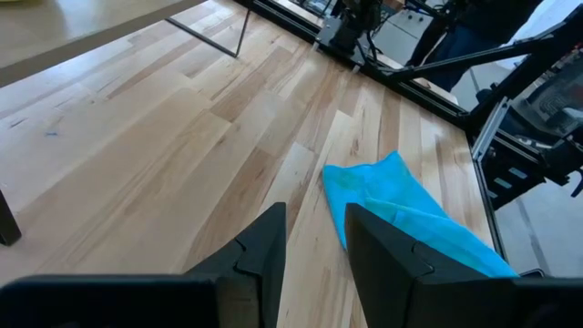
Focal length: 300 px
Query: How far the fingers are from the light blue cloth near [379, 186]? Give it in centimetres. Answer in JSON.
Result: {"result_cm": 34.5}
